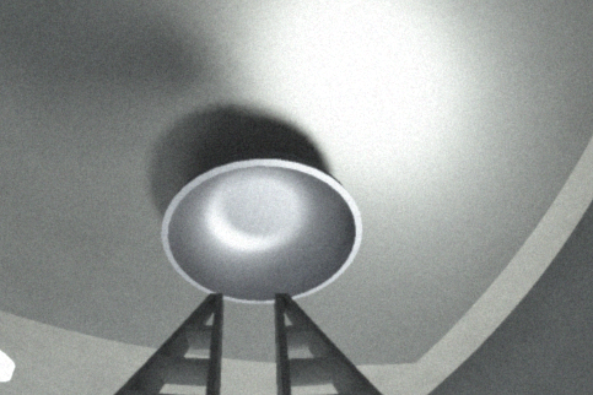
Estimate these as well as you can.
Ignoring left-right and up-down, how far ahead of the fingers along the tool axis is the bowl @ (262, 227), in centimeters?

8.4 cm

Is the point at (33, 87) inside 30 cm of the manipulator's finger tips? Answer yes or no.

yes

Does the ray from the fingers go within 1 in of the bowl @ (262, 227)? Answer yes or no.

no

